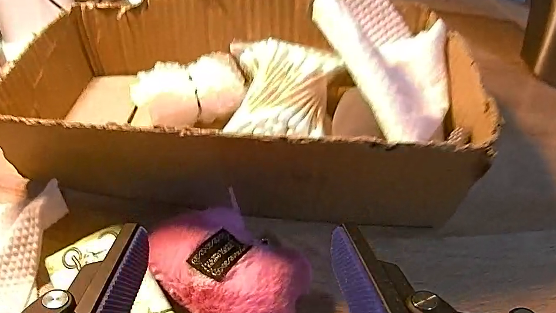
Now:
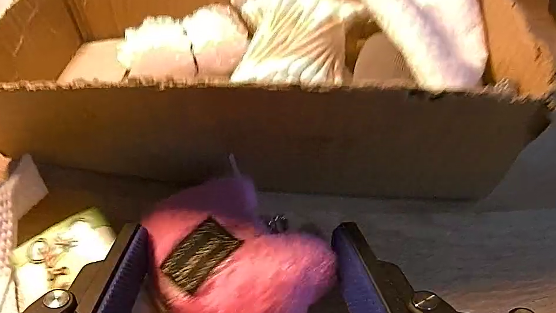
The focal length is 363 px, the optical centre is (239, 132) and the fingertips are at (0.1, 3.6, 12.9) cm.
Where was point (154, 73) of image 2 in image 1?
[163, 114]
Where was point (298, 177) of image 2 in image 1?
[283, 206]
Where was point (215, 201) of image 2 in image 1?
[216, 223]
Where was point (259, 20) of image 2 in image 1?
[255, 70]
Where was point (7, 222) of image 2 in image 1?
[33, 235]
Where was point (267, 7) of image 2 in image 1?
[261, 59]
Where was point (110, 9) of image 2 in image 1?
[120, 48]
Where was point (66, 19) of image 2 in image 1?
[80, 55]
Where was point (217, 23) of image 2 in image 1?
[218, 71]
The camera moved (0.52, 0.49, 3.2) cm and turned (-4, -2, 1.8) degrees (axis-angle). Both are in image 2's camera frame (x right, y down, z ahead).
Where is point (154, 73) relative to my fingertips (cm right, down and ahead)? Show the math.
Match in image 1: (163, 114)
Lens distortion: small
Corrected for the turn = (163, 114) rotated by (4, 2, -1.8) degrees = (175, 91)
Disparity in x = 175 - 154 = 21 px
Pixels from centre = 175 - 239 = -64 px
Depth = (focal length × move right - pixels from centre × move ahead) / disparity = (363 × 0.52 - (-64) × 3.2) / 21 = (188.76 - (-204.8)) / 21 = 393.56 / 21 = 18.7 cm
Right of the camera = (x - centre x) × depth / focal length = (154 - 239) × 18.7 / 363 = -4.4 cm
Down from the camera = (y - centre y) × depth / focal length = (73 - 132) × 18.7 / 363 = -3.0 cm
From the fingertips = (right, down, depth) - fingertips = (-4.4, -3.0, 18.7) - (0.1, 3.6, 12.9) = (-4.5, -6.6, 5.8) cm
Is that point where the fingertips would close? no
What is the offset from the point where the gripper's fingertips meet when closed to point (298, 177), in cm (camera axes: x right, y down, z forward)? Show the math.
Match in image 1: (283, 206)
Lens distortion: small
Corrected for the turn = (283, 206) rotated by (4, 2, -1.8) degrees = (297, 179)
Disparity in y = 179 - 177 = 2 px, too small to triangulate
Estimated depth ≈ 13.7 cm
Right of the camera = (x - centre x) × depth / focal length = (298 - 239) × 13.7 / 363 = 2.2 cm
Down from the camera = (y - centre y) × depth / focal length = (177 - 132) × 13.7 / 363 = 1.7 cm
From the fingertips = (right, down, depth) - fingertips = (2.2, 1.7, 13.7) - (0.1, 3.6, 12.9) = (2.1, -1.9, 0.8) cm
Is that point where the fingertips would close? maybe
